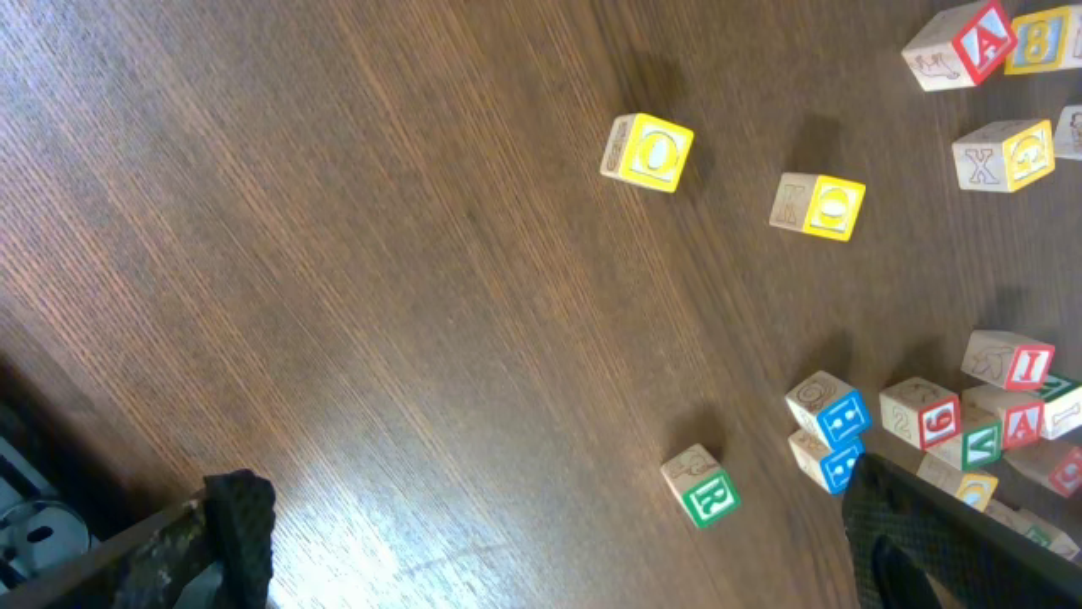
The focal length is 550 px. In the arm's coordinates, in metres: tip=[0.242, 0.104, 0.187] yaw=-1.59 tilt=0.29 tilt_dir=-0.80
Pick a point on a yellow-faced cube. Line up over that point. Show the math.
Yellow-faced cube: pixel (648, 146)
Where the gripper would land: (460, 274)
Error right in the picture ≈ 0.087 m
Error up in the picture ≈ 0.065 m
Picture right, in the arm's axes = (cos(yaw), sin(yaw)) = (cos(-1.59), sin(-1.59)) = (-0.019, -1.000)
Picture up, in the arm's axes = (-sin(yaw), cos(yaw)) = (1.000, -0.019)
Move = error right · picture right + error up · picture up = 0.087 · (-0.019, -1.000) + 0.065 · (1.000, -0.019) = (0.063, -0.088) m
New position = tip + move = (0.242, 0.104) + (0.063, -0.088) = (0.305, 0.016) m
Distance to move = √(0.063² + (-0.088)²) = 0.108 m
Already lined up (within 0.02 m)? 0.108 ≥ 0.02, so no
